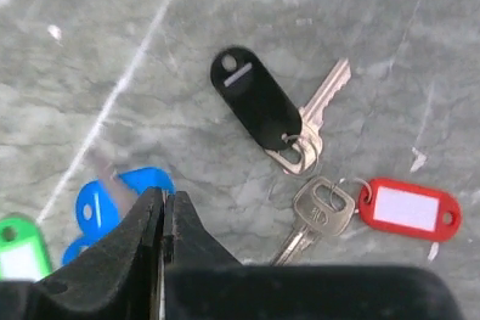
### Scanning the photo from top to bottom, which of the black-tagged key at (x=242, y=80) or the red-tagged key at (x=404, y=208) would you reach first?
The black-tagged key.

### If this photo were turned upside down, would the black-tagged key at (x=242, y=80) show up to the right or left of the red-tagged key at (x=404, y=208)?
Right.

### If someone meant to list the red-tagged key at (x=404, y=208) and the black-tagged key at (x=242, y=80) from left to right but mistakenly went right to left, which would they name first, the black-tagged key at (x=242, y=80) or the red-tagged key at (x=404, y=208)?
The red-tagged key.

